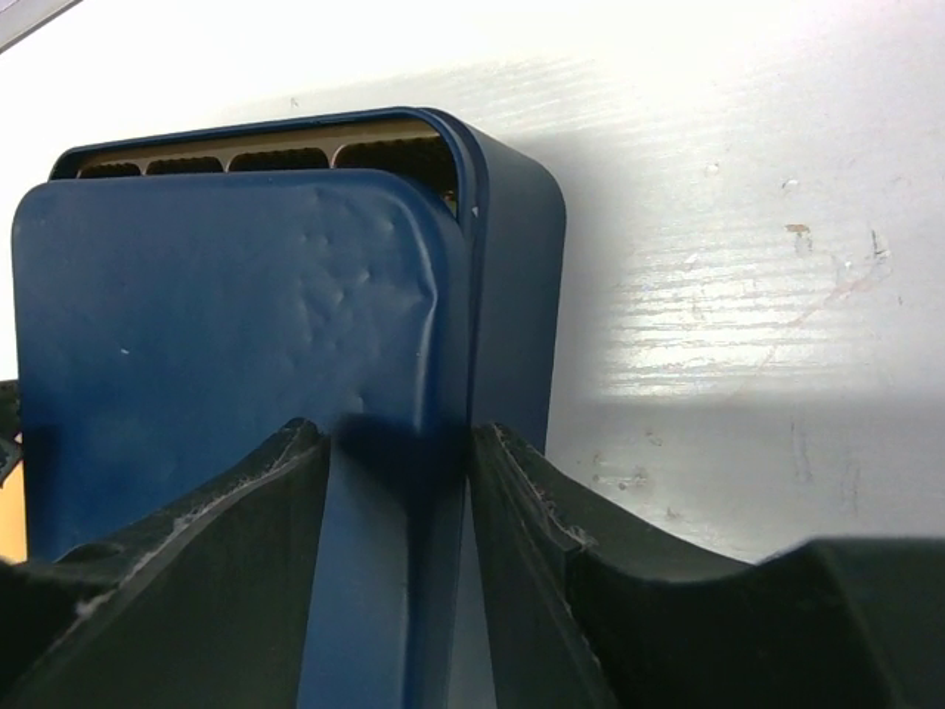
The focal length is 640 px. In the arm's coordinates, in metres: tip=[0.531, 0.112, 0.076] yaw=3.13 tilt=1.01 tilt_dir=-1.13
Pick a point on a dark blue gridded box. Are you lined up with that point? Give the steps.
Dark blue gridded box: at (332, 296)
Spot straight below the gripper: (395, 432)
Gap right in the picture ≈ -0.014 m
Gap up in the picture ≈ 0.032 m
Picture right, in the arm's axes = (cos(yaw), sin(yaw)) = (cos(3.13), sin(3.13)) = (-1.000, 0.012)
Picture up, in the arm's axes = (-sin(yaw), cos(yaw)) = (-0.012, -1.000)
Move = gap right * picture right + gap up * picture up = -0.014 * (-1.000, 0.012) + 0.032 * (-0.012, -1.000) = (0.014, -0.032) m
Target = tip + move = (0.531, 0.112) + (0.014, -0.032) = (0.545, 0.080) m
Length of the move = sqrt(0.014^2 + (-0.032)^2) = 0.035 m
Lined up (within 0.02 m)? 0.035 >= 0.02, so no
